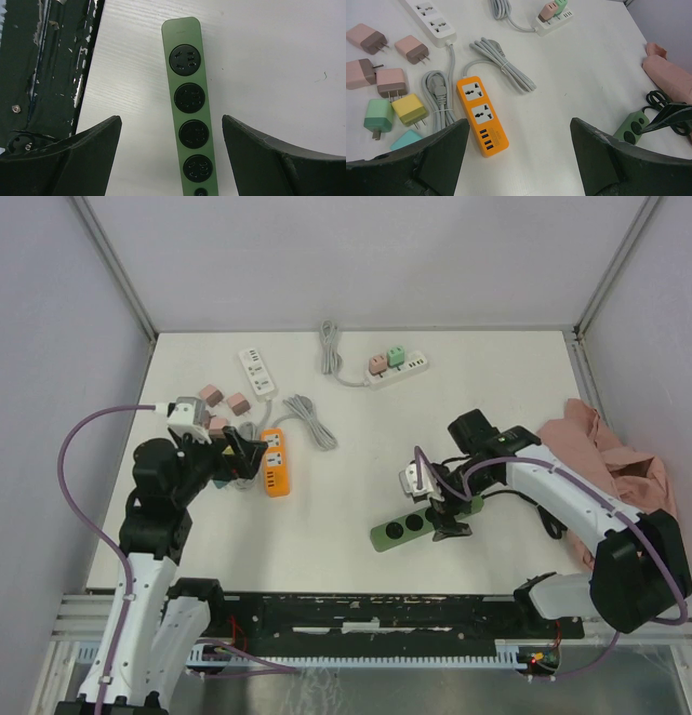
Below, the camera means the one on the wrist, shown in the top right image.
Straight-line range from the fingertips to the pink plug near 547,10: 0.412 m.
